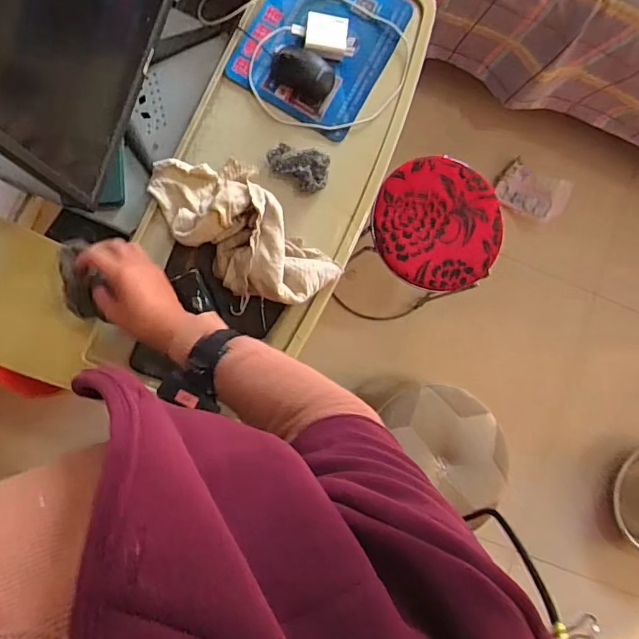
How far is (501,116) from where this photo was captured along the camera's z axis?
4.732ft

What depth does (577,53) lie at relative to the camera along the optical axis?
117.6 cm

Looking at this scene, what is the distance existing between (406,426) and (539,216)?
75.8 cm

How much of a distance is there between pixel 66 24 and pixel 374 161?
20.79 inches

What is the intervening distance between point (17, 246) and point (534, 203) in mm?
1328

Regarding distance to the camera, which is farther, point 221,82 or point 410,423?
point 410,423

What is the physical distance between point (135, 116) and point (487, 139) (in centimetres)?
109.8

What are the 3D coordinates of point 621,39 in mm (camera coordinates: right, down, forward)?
(651, -607, 1091)

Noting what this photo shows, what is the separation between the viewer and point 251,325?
0.707 m

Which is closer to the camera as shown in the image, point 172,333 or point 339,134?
point 172,333

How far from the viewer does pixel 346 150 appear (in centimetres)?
75.1

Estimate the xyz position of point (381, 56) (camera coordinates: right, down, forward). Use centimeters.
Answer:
(9.4, -40.8, 76.0)

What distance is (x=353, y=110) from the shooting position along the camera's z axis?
751mm

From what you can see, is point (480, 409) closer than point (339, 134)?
No

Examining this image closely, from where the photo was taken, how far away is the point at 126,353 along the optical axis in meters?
0.674

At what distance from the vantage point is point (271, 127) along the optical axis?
0.725 m

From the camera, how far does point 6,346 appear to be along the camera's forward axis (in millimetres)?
638

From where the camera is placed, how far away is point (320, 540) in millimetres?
219

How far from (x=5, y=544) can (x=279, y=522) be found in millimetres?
134

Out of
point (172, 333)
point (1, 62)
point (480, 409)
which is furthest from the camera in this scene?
point (480, 409)

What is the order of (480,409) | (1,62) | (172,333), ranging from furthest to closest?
1. (480,409)
2. (1,62)
3. (172,333)

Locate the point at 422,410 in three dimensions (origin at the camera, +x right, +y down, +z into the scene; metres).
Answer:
(0.220, 0.197, 1.091)

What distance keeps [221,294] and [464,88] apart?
1076 millimetres
